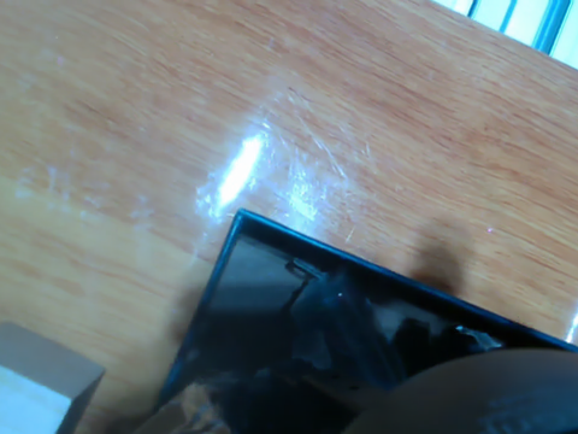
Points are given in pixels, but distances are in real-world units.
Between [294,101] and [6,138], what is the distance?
5.34 inches

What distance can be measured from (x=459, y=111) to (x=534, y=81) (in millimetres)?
42

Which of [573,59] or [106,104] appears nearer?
[106,104]

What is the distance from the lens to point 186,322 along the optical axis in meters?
0.258

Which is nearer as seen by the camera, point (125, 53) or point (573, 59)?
point (125, 53)

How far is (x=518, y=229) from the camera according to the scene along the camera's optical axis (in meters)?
0.274

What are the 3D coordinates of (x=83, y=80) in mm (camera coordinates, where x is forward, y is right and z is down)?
(259, -97, -64)

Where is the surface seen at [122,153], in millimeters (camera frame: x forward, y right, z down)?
(259, -79, -30)

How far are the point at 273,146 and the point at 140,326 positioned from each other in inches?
4.18

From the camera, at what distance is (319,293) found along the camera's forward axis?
0.254 meters

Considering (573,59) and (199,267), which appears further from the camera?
(573,59)

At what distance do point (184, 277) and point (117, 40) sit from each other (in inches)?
4.62

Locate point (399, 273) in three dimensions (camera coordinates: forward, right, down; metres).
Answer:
(0.267, 0.054, 0.028)

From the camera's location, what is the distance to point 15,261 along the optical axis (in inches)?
9.94

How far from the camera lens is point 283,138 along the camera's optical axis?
266 mm

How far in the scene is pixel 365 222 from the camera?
0.877 feet

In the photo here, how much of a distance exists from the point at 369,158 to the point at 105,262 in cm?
13.6

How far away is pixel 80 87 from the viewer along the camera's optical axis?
0.259 metres

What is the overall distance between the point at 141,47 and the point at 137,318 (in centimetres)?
12.9

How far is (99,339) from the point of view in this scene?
0.254 metres

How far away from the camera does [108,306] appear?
25.5 centimetres
